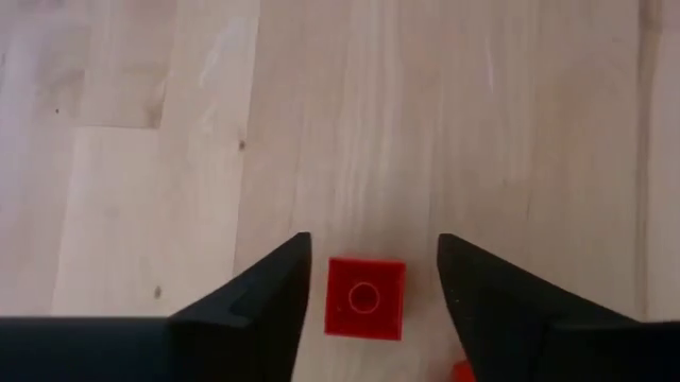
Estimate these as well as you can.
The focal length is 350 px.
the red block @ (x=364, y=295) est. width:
31 mm
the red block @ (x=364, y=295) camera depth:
142 mm
